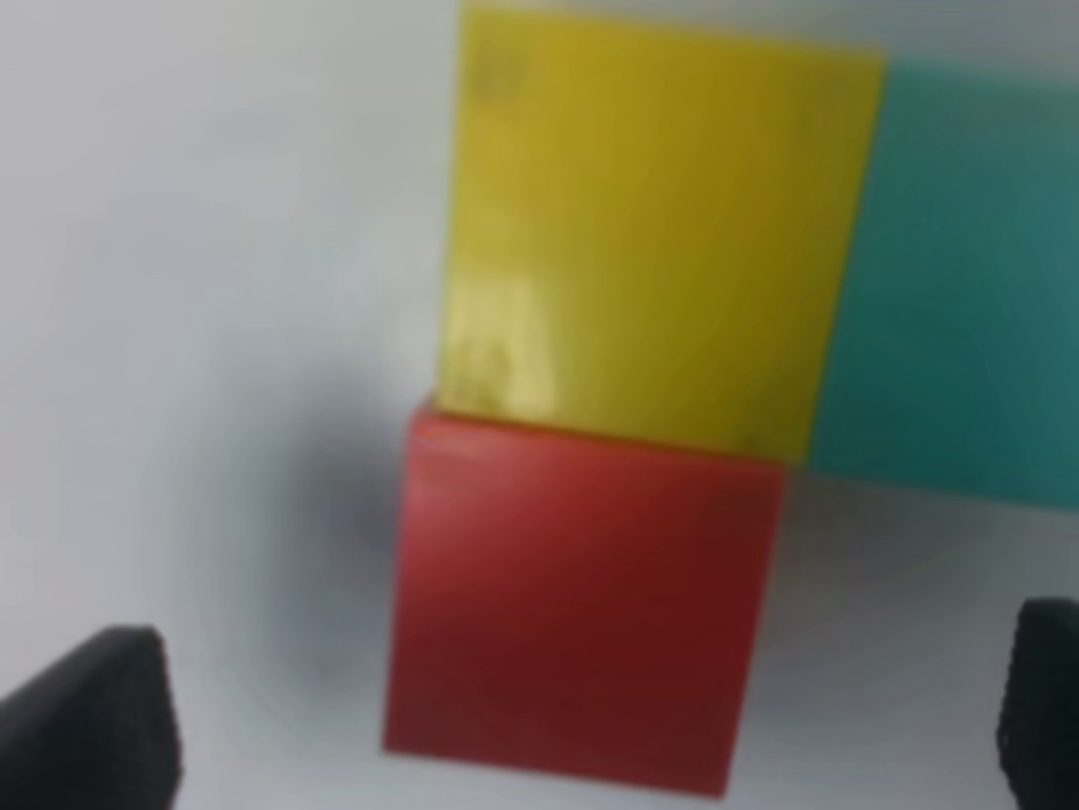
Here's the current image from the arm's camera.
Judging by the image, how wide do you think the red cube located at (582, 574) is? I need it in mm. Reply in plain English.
A grasp on the red cube located at (582, 574) requires a jaw opening of about 38 millimetres.
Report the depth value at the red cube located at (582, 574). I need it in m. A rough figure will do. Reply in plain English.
Relative to the camera, the red cube located at (582, 574) sits at a depth of 0.11 metres.
